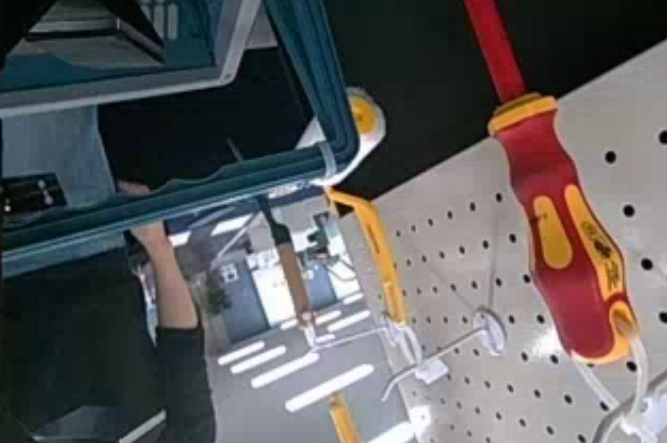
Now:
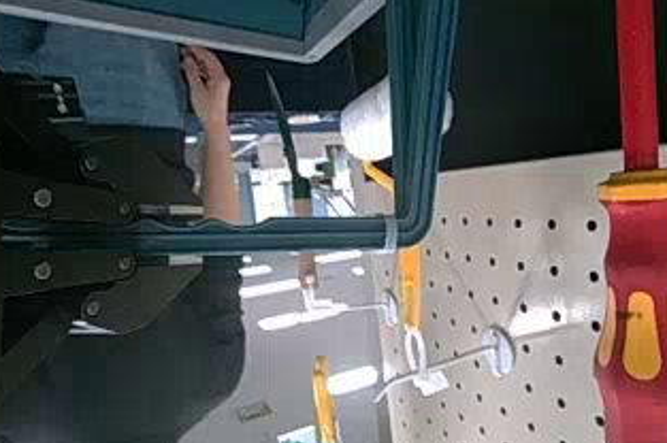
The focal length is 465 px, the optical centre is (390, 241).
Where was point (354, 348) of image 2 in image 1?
[385, 405]
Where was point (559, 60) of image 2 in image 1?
[467, 58]
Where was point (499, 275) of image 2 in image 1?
[471, 260]
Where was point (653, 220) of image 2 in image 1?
[530, 135]
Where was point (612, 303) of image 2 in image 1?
[524, 215]
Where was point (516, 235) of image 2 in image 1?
[474, 217]
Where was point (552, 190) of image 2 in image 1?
[490, 167]
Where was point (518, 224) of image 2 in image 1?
[473, 207]
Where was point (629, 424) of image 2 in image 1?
[565, 311]
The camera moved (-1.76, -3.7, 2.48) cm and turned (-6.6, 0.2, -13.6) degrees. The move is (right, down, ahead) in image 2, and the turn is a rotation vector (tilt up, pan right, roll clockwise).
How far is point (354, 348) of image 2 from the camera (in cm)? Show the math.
Match in image 1: (385, 405)
Lens distortion: small
With the camera's turn undone = (385, 405) rotated by (6.6, -0.2, 13.6) degrees = (353, 342)
Parallax in y = 342 - 348 = -6 px, too small to triangulate
Depth by eye ≈ 381.3 cm
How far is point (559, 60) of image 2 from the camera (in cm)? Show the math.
Match in image 1: (467, 58)
Lens distortion: small
With the camera's turn undone = (467, 58) rotated by (6.6, -0.2, 13.6) degrees = (519, 18)
Parallax in y = 18 - 60 = -42 px
Pixels from centre = 18 - 241 = -223 px
Depth = (focal length · move down - pixels from centre · move ahead) / parallax = (465 · (-3.7) - (-223) · 2.48) / (-42) = (-1720.5 - (-553.04)) / (-42) = -1167.46 / (-42) = 27.8 cm
